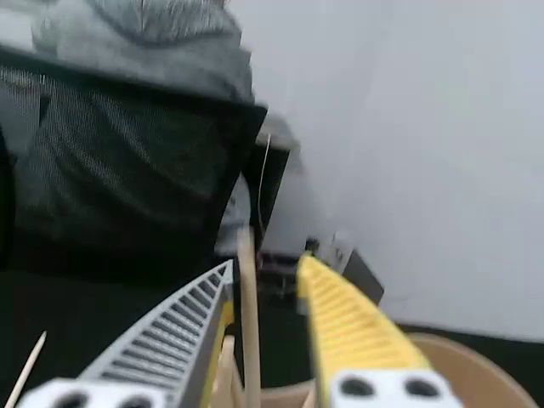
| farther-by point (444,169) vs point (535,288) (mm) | 257 |
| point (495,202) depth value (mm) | 864 |
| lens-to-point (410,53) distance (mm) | 1189 |
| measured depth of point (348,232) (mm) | 1422 |
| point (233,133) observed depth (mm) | 686 |
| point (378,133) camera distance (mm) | 1301 |
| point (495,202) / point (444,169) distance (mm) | 176 |
